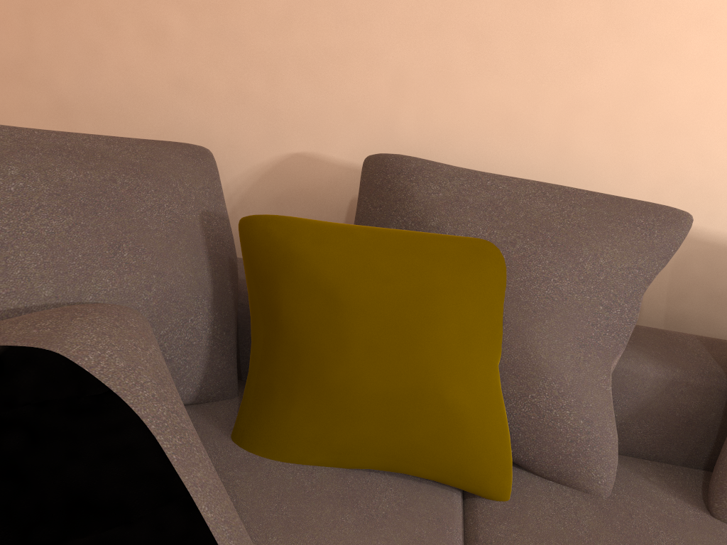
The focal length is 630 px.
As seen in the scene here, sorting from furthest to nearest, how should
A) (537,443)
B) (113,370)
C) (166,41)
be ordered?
(166,41), (537,443), (113,370)

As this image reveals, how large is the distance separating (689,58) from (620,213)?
0.52 metres

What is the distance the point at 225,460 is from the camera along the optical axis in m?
1.17

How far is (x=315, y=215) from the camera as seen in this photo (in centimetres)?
185

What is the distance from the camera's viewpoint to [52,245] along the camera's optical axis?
111 cm

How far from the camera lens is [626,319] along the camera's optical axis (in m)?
1.32

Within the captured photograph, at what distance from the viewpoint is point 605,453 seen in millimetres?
1256

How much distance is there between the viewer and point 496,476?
1202 mm

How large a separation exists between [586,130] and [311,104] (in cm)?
75

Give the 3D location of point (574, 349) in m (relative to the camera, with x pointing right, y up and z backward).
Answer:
(0.42, -0.16, -1.27)

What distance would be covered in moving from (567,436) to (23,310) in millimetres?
1030

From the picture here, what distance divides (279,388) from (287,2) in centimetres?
105

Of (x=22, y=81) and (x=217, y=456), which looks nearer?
(x=217, y=456)

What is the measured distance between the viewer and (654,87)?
5.30ft

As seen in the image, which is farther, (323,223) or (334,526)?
(323,223)

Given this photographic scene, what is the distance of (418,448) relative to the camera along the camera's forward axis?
118 cm

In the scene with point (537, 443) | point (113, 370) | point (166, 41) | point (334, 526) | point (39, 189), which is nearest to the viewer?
point (113, 370)

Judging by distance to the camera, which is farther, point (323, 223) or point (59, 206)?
point (323, 223)

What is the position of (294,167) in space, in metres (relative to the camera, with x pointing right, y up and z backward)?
(-0.20, 0.30, -1.81)

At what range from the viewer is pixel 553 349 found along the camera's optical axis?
1257 millimetres

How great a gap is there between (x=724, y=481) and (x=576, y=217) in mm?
599

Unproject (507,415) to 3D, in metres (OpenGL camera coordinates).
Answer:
(0.29, -0.29, -1.28)

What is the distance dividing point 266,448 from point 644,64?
1.31m
